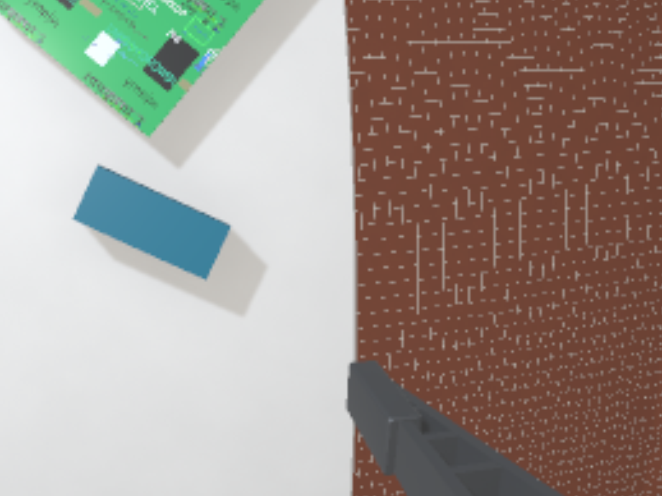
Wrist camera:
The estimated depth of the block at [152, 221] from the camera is 444 millimeters.
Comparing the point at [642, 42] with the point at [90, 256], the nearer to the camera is the point at [90, 256].
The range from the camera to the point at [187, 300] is 479 millimeters.
